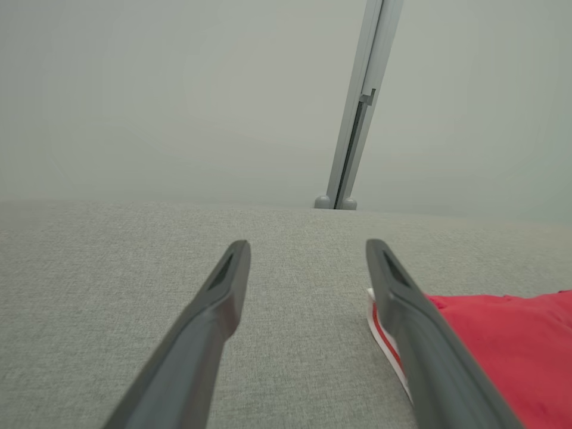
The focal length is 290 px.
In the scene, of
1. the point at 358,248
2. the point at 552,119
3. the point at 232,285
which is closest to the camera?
the point at 232,285

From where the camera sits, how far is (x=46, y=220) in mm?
323

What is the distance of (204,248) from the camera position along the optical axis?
29.0cm

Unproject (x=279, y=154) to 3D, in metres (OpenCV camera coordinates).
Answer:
(-0.015, -0.137, 0.682)

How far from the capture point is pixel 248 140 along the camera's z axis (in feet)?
2.162

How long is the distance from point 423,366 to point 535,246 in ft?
1.516

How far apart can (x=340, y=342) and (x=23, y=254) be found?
0.916 feet

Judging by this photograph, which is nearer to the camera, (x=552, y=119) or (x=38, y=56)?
(x=38, y=56)

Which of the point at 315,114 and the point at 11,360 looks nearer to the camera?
the point at 11,360

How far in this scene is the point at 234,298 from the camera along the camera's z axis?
0.082 metres

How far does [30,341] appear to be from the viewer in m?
0.187

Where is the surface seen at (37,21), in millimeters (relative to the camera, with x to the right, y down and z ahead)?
(-423, -330, 522)

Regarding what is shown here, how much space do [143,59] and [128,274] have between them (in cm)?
48.3

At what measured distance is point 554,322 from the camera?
17.2 cm

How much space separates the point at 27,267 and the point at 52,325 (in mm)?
80

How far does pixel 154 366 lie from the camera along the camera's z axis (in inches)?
2.39

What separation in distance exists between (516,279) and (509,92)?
0.582 metres

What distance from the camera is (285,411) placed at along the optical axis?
15.9cm

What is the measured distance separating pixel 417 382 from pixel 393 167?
72.3 centimetres

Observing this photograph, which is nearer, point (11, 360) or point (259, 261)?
point (11, 360)

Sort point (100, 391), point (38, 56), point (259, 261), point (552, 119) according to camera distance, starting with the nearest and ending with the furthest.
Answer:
point (100, 391)
point (259, 261)
point (38, 56)
point (552, 119)

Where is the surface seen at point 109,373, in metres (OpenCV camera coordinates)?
(-0.103, 0.093, 0.173)

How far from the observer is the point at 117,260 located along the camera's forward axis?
0.863 ft
